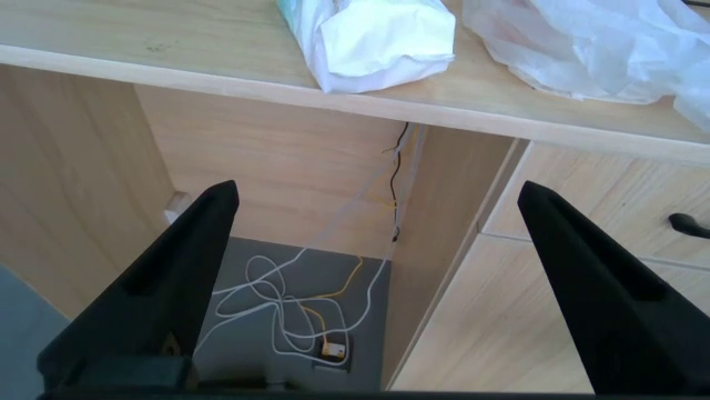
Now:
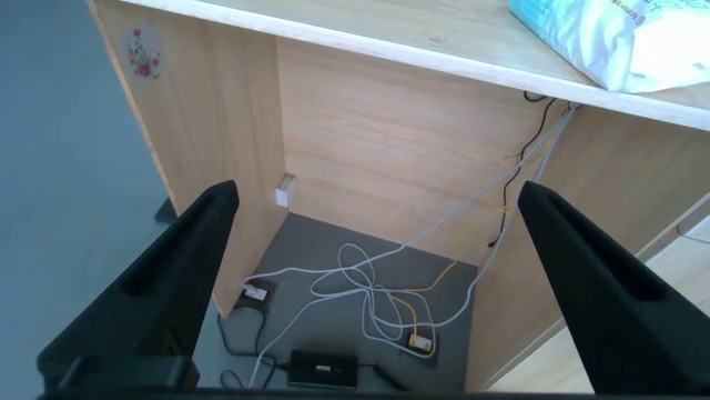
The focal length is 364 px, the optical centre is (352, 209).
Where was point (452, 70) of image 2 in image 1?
[173, 84]
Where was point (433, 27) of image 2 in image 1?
[160, 35]
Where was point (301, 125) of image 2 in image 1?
[174, 140]
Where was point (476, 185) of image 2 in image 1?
[366, 182]
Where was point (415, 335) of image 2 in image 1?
[327, 342]
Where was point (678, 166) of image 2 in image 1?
[477, 157]
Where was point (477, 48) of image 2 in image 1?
[204, 55]
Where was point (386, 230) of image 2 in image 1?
[294, 237]
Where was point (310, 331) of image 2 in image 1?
[215, 355]
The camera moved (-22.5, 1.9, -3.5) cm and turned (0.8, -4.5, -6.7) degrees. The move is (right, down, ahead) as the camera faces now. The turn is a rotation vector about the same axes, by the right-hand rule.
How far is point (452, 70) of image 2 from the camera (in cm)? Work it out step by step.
Same point in image 1: (173, 84)
Lens distortion: small
Corrected for the turn = (173, 84) rotated by (-0.8, 4.5, 6.7) degrees = (223, 76)
Disparity in x = 223 - 452 = -229 px
Pixels from centre = 223 - 352 = -129 px
Depth = (focal length * move right - pixels from centre * move ahead) / disparity = (364 * (-22.5) - (-129) * (-3.5)) / (-229) = (-8190 - 451.5) / (-229) = -8641.5 / (-229) = 37.7 cm
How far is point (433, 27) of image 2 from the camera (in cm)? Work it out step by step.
Same point in image 1: (160, 35)
Lens distortion: small
Corrected for the turn = (160, 35) rotated by (-0.8, 4.5, 6.7) degrees = (216, 28)
Disparity in x = 216 - 433 = -217 px
Pixels from centre = 216 - 352 = -136 px
Depth = (focal length * move right - pixels from centre * move ahead) / disparity = (364 * (-22.5) - (-136) * (-3.5)) / (-217) = (-8190 - 476) / (-217) = -8666 / (-217) = 39.9 cm
